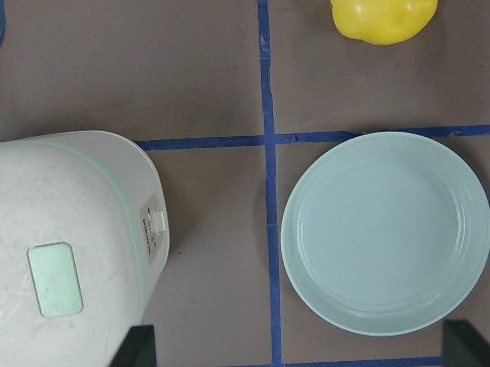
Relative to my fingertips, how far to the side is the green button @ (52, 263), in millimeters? Left 136mm.
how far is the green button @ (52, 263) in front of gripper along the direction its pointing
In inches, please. About 5in.
